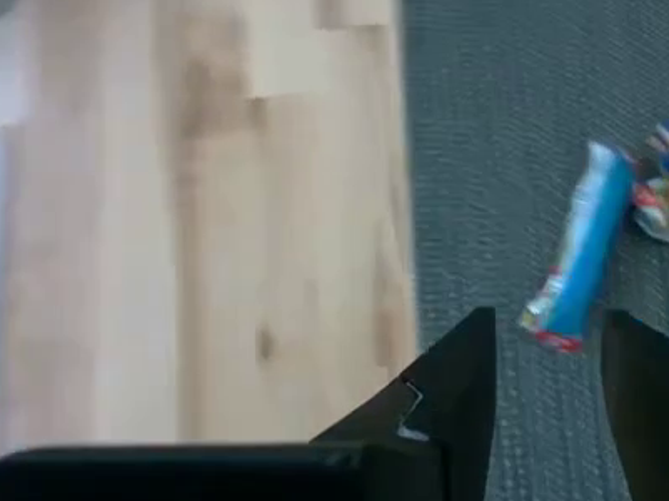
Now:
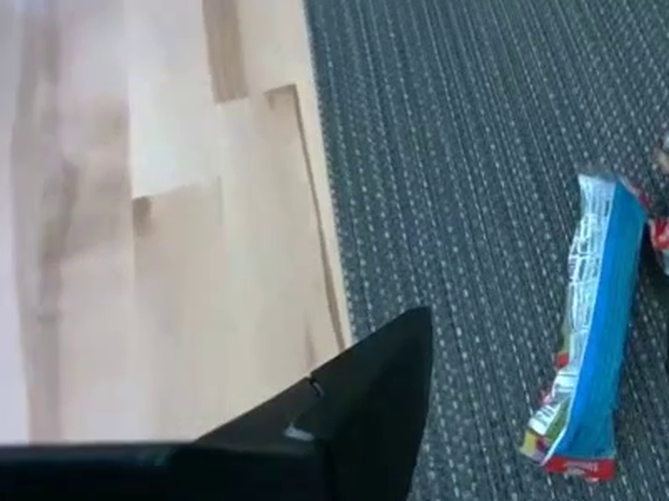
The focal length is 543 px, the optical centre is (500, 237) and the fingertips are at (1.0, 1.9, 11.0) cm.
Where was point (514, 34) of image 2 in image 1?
[557, 10]
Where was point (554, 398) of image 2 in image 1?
[547, 293]
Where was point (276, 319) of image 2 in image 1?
[356, 212]
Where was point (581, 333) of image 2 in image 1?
[573, 254]
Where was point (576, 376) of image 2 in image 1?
[564, 282]
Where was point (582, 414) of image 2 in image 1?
[564, 306]
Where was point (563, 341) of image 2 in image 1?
[558, 257]
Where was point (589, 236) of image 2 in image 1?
[590, 188]
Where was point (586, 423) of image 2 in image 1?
[566, 312]
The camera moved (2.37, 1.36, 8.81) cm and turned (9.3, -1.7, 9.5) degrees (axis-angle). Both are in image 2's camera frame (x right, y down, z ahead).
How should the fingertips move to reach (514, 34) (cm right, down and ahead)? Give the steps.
Same point in image 1: (557, 10)
Lens distortion: small
Without the rotation = (557, 10) rotated by (-9.3, 1.7, -9.5) degrees = (541, 100)
Shift in y = 100 - 34 = 66 px
Pixels from centre = 100 - 237 = -137 px
Depth = (focal length × move down - pixels from centre × move ahead) / shift = (543 × 1.36 - (-137) × 8.81) / 66 = (738.48 - (-1206.97)) / 66 = 1945.45 / 66 = 29.5 cm
Right of the camera = (x - centre x) × depth / focal length = (514 - 500) × 29.5 / 543 = 0.8 cm
Down from the camera = (y - centre y) × depth / focal length = (34 - 237) × 29.5 / 543 = -11.0 cm
From the fingertips = (right, down, depth) - fingertips = (0.8, -11.0, 29.5) - (1.0, 1.9, 11.0) = (-0.2, -12.9, 18.5) cm
Between the fingers? no
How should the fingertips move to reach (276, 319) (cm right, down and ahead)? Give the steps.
Same point in image 1: (356, 212)
Lens distortion: small
Without the rotation = (356, 212) rotated by (-9.3, 1.7, -9.5) degrees = (377, 323)
Shift in x = 377 - 276 = 101 px
Pixels from centre = 377 - 500 = -123 px
Depth = (focal length × move right - pixels from centre × move ahead) / shift = (543 × 2.37 - (-123) × 8.81) / 101 = (1286.91 - (-1083.63)) / 101 = 2370.54 / 101 = 23.5 cm
Right of the camera = (x - centre x) × depth / focal length = (276 - 500) × 23.5 / 543 = -9.7 cm
Down from the camera = (y - centre y) × depth / focal length = (319 - 237) × 23.5 / 543 = 3.5 cm
From the fingertips = (right, down, depth) - fingertips = (-9.7, 3.5, 23.5) - (1.0, 1.9, 11.0) = (-10.7, 1.6, 12.5) cm
Between the fingers? no
